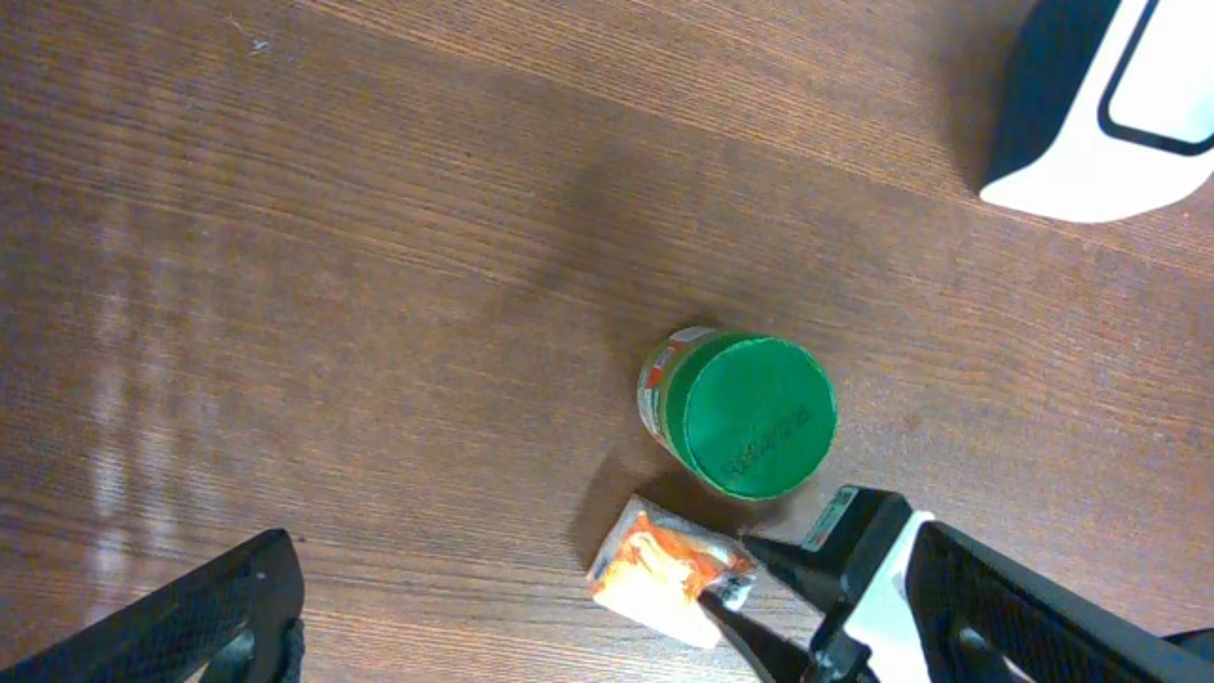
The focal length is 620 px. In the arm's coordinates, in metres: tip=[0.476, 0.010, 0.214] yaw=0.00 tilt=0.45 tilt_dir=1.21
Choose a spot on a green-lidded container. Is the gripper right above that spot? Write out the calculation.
Green-lidded container: at (735, 395)
Spot straight below the gripper: (531, 393)
Offset right in the image ≈ 0.075 m
Offset up in the image ≈ 0.008 m
Image right, in the arm's axes = (cos(yaw), sin(yaw)) = (cos(0.00), sin(0.00)) = (1.000, 0.000)
Image up, in the arm's axes = (-sin(yaw), cos(yaw)) = (0.000, 1.000)
Move = offset right × image right + offset up × image up = 0.075 × (1.000, 0.000) + 0.008 × (0.000, 1.000) = (0.075, 0.008) m
New position = tip + move = (0.476, 0.010) + (0.075, 0.008) = (0.551, 0.018) m
Distance to move = √(0.075² + 0.008²) = 0.075 m
Lined up (within 0.02 m)? 0.075 ≥ 0.02, so no
